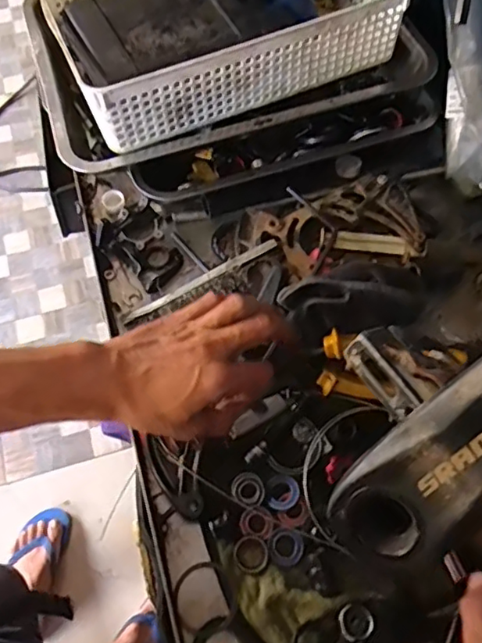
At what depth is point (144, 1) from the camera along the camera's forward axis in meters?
0.53

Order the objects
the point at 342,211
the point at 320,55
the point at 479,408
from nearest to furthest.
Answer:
the point at 479,408, the point at 320,55, the point at 342,211

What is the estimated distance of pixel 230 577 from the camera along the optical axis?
1.588 feet

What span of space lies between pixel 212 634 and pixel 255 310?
25.2cm

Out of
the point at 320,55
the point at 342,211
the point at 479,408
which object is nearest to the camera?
the point at 479,408

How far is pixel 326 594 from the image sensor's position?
472mm

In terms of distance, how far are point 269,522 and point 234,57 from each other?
399 millimetres

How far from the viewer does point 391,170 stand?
1.921 ft

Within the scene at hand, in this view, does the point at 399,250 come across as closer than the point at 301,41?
No

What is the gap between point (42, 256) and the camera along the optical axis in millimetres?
1526

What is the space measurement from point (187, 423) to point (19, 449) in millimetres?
1025

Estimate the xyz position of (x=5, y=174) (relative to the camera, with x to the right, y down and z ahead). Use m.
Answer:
(-0.670, -0.418, 1.609)

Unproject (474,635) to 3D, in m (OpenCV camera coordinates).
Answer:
(0.147, 0.197, 0.377)

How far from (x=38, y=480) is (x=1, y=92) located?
1.17 metres

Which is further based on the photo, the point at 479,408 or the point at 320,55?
the point at 320,55

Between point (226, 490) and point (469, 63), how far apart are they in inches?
18.18

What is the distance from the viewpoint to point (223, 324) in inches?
17.22

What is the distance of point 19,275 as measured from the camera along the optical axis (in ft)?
4.94

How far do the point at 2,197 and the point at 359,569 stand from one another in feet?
4.77

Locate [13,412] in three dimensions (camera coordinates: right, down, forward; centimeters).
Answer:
(-14.7, 5.8, 37.5)

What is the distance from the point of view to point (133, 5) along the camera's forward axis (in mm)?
527

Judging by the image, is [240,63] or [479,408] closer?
[479,408]

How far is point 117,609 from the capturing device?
1.22 m
